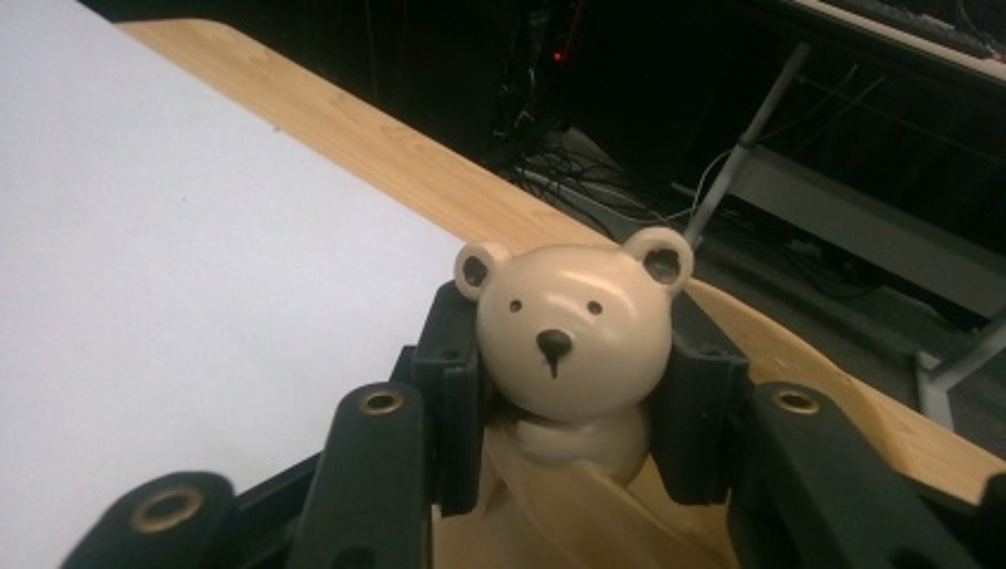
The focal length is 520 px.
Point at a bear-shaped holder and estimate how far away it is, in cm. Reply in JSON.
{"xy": [575, 299], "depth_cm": 5.8}
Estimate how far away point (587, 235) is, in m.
0.312
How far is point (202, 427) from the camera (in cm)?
14.5
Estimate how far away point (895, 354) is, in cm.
148.4
